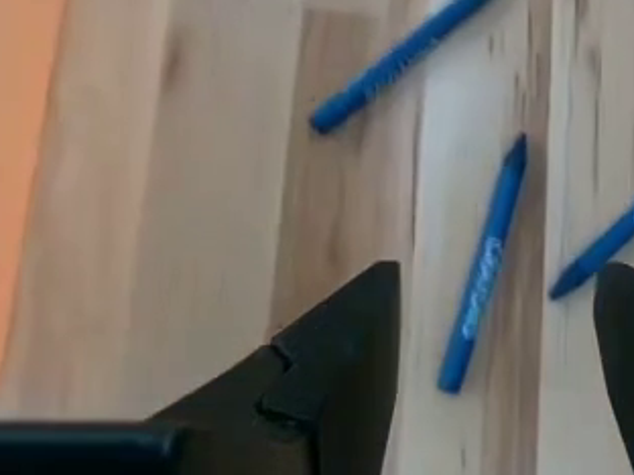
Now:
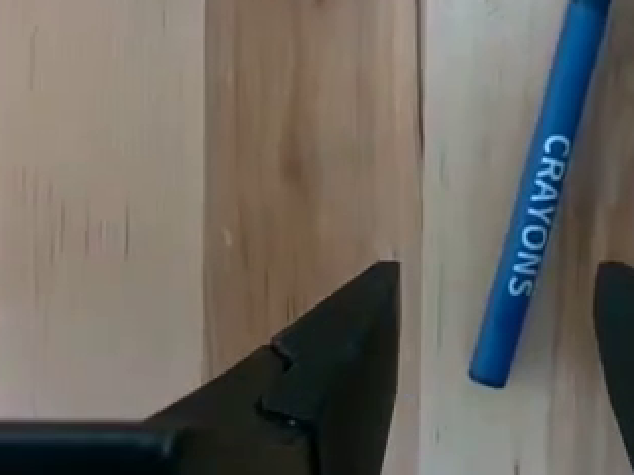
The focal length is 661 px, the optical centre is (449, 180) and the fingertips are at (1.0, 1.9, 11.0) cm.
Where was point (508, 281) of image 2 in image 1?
[463, 323]
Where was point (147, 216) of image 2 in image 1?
[234, 280]
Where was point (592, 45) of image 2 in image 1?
[514, 190]
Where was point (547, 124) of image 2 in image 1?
[489, 231]
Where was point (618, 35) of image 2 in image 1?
[529, 189]
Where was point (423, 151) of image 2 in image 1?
[414, 250]
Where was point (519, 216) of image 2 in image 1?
[471, 284]
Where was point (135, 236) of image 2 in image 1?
[225, 294]
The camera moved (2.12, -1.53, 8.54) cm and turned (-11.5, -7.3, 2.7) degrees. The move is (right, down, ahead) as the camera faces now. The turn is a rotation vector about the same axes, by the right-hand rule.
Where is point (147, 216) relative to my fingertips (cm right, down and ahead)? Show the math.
Same point in image 1: (234, 280)
Lens distortion: small
Without the rotation = (234, 280) rotated by (11.5, 7.3, -2.7) degrees = (328, 153)
Disparity in x = 328 - 147 = 181 px
Pixels from centre = 328 - 449 = -121 px
Depth = (focal length · move right - pixels from centre · move ahead) / disparity = (661 · 2.12 - (-121) · 8.54) / 181 = (1401.32 - (-1033.34)) / 181 = 2434.66 / 181 = 13.5 cm
Right of the camera = (x - centre x) · depth / focal length = (147 - 449) · 13.5 / 661 = -6.2 cm
Down from the camera = (y - centre y) · depth / focal length = (216 - 180) · 13.5 / 661 = 0.7 cm
Offset = (right, down, depth) - fingertips = (-6.2, 0.7, 13.5) - (1.0, 1.9, 11.0) = (-7.2, -1.2, 2.5) cm
Is that point where the fingertips would close? no
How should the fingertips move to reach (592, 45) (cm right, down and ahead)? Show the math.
Same point in image 1: (514, 190)
Lens distortion: small
Without the rotation = (514, 190) rotated by (11.5, 7.3, -2.7) degrees = (600, 49)
Disparity in x = 600 - 592 = 8 px, too small to triangulate
Depth by eye ≈ 12.3 cm
Right of the camera = (x - centre x) · depth / focal length = (592 - 449) · 12.3 / 661 = 2.7 cm
Down from the camera = (y - centre y) · depth / focal length = (45 - 180) · 12.3 / 661 = -2.5 cm
Offset = (right, down, depth) - fingertips = (2.7, -2.5, 12.3) - (1.0, 1.9, 11.0) = (1.7, -4.4, 1.3) cm
Is that point where the fingertips would close? no
